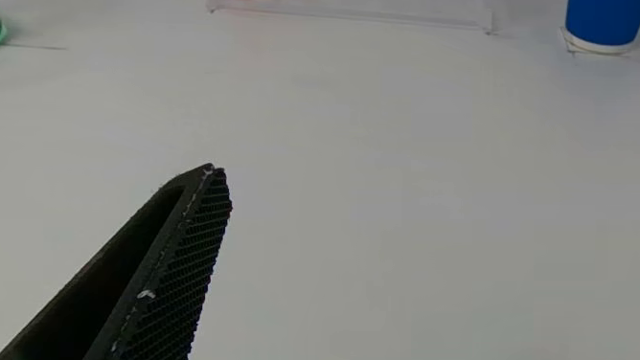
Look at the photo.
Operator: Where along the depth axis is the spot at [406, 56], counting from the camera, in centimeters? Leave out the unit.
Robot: 47.4
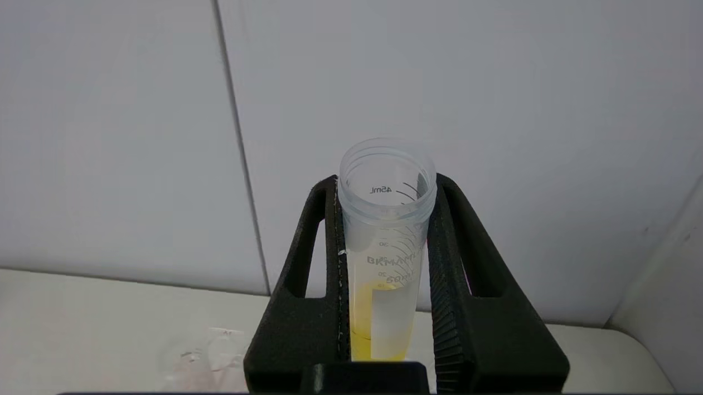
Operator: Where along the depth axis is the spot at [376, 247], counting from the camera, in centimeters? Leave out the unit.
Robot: 15.1
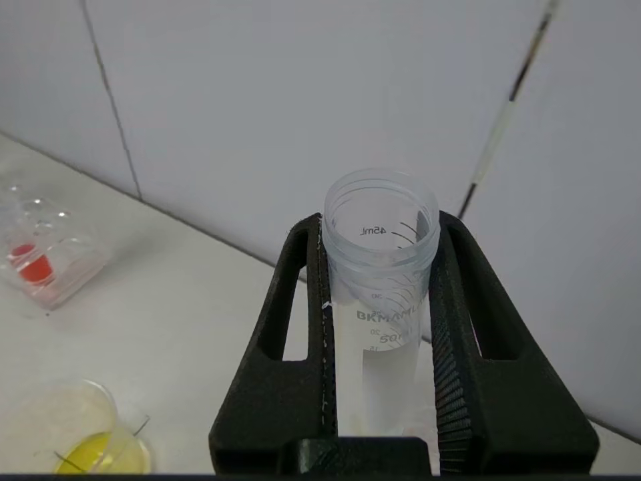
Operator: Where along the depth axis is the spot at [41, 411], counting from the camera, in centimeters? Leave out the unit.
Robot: 39.7
